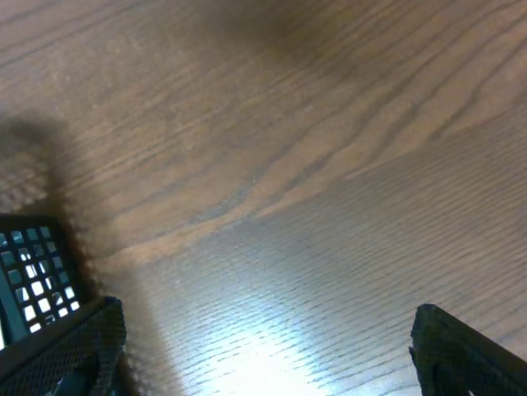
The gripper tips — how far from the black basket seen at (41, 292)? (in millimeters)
210 millimeters.
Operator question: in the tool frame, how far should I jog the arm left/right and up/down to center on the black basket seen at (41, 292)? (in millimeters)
Left: 151 millimeters / down: 86 millimeters.
